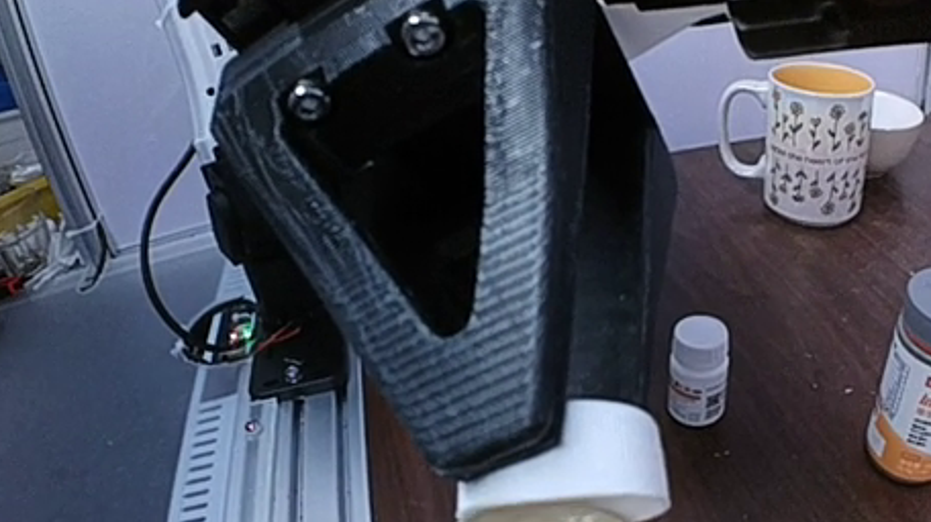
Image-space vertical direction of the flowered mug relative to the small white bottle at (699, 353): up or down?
up
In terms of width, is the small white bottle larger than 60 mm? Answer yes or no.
no
